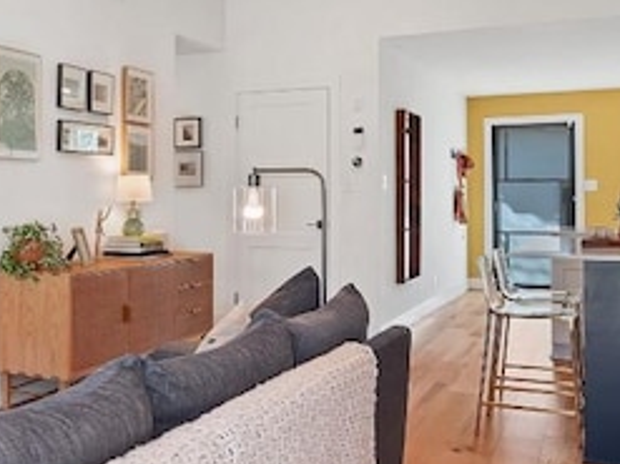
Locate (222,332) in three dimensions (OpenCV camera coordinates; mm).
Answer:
(-273, 303, 2667)

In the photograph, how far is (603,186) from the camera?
959 centimetres

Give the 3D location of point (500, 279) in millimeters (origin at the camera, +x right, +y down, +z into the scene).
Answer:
(928, 232, 4643)

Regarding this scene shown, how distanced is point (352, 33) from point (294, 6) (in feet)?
1.56

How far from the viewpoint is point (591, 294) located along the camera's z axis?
3833mm

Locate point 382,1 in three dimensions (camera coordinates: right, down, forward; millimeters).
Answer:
(455, -1514, 5816)

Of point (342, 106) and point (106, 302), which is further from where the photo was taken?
point (342, 106)

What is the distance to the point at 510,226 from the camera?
1022cm

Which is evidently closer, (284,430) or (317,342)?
(284,430)

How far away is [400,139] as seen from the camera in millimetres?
6643

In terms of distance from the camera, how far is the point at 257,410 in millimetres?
1870

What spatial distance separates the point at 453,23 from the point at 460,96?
3.82 m

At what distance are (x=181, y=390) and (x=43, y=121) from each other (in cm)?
329

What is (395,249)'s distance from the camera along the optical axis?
6.64 meters

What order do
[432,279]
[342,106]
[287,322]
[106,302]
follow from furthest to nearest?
1. [432,279]
2. [342,106]
3. [106,302]
4. [287,322]

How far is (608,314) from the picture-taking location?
12.4ft

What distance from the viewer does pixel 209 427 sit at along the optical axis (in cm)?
169

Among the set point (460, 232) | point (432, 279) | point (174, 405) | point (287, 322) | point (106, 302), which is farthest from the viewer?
point (460, 232)

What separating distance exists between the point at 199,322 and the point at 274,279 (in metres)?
1.07

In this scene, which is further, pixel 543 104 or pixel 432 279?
pixel 543 104

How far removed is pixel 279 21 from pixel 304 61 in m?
0.34

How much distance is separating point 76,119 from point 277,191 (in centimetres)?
178

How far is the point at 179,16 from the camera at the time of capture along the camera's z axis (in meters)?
5.78
